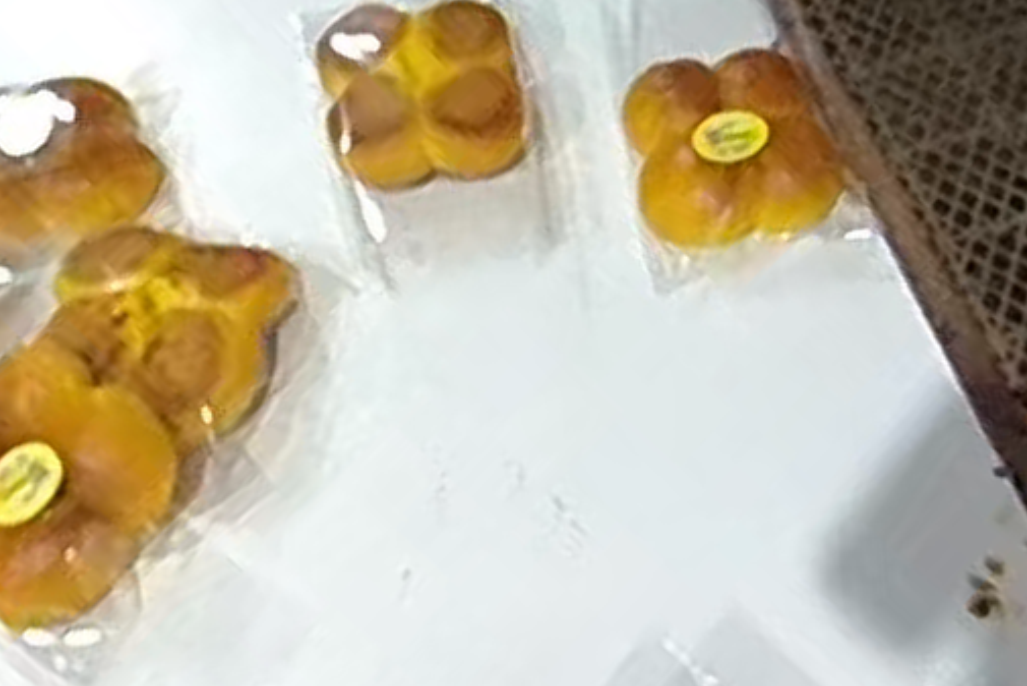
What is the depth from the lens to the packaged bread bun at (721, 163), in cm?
82.2
